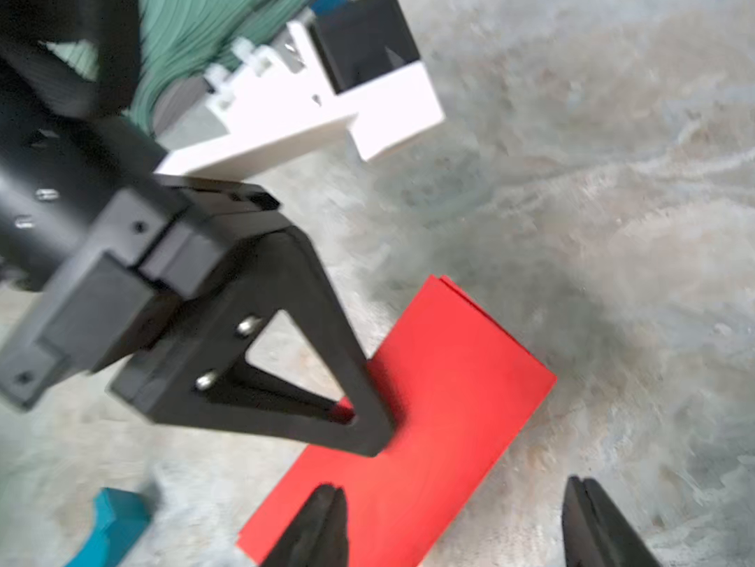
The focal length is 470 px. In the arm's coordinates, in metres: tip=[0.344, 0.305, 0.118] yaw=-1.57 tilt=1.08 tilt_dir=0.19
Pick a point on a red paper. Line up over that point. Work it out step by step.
Red paper: at (459, 381)
Going straight down, the gripper lands at: (550, 550)
Error right in the picture ≈ -0.015 m
Error up in the picture ≈ 0.044 m
Picture right, in the arm's axes = (cos(yaw), sin(yaw)) = (cos(-1.57), sin(-1.57)) = (0.001, -1.000)
Picture up, in the arm's axes = (-sin(yaw), cos(yaw)) = (1.000, 0.001)
Move = error right × picture right + error up × picture up = -0.015 × (0.001, -1.000) + 0.044 × (1.000, 0.001) = (0.044, 0.015) m
Target = tip + move = (0.344, 0.305) + (0.044, 0.015) = (0.388, 0.320) m
Length of the move = √(0.044² + 0.015²) = 0.046 m
Lined up already (within 0.02 m)? 0.046 ≥ 0.02, so no
